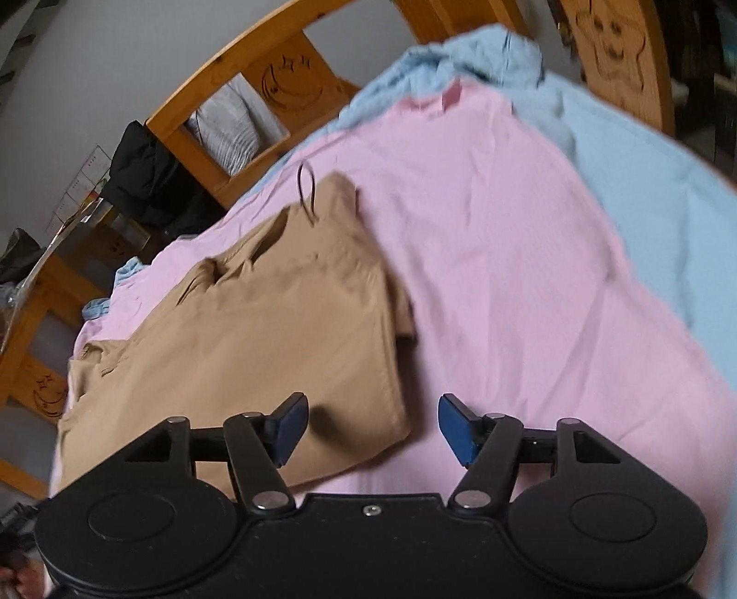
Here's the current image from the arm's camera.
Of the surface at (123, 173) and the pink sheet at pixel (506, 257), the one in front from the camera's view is the pink sheet at pixel (506, 257).
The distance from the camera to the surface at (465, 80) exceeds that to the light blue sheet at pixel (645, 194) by 16.2 cm.
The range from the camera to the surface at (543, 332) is 15.0 cm.
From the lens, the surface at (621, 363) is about 12.1 cm away.
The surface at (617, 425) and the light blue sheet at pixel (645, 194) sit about 16.9 cm from each other.
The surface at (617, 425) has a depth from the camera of 10.8 cm.
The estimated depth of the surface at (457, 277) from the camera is 21.9 cm.
